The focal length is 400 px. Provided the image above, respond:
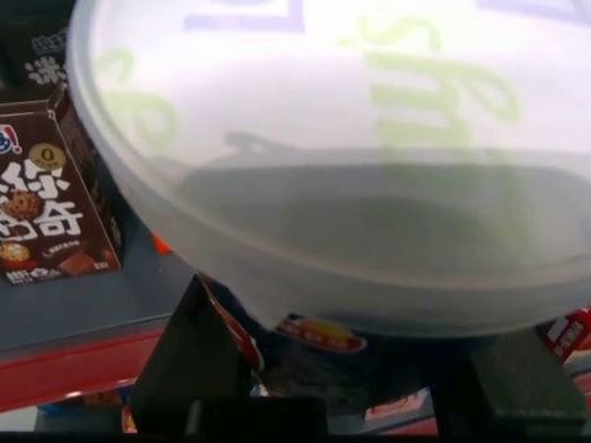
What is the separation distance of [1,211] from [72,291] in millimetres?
83

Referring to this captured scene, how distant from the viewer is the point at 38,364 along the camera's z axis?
0.970 ft

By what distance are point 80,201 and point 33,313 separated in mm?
105

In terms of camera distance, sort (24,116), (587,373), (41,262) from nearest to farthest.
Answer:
1. (24,116)
2. (41,262)
3. (587,373)

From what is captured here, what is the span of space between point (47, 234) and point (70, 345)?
0.084 meters

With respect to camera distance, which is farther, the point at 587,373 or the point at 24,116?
the point at 587,373

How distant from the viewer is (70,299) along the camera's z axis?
32.4 cm

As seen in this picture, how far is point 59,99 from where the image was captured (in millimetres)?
252

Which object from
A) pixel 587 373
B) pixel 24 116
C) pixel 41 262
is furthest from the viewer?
pixel 587 373

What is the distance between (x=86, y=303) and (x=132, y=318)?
42 mm

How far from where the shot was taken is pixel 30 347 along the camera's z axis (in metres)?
0.298

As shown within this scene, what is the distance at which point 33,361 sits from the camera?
29.5cm

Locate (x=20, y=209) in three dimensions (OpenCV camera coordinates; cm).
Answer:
(-19.2, -0.8, 28.3)

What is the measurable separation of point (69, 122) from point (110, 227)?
9.2cm

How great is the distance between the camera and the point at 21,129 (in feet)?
0.806

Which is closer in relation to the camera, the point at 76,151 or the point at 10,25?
the point at 76,151

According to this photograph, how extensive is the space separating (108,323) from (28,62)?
0.854 ft

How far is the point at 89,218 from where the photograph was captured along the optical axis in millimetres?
301

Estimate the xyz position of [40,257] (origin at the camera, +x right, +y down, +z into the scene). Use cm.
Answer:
(-19.9, 2.8, 31.6)

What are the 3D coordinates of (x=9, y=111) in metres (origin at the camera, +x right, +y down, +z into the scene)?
(-0.170, -0.065, 0.242)

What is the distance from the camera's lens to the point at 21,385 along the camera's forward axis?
11.69 inches

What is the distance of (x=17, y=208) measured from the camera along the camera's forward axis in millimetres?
282

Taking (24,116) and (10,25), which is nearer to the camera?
(24,116)
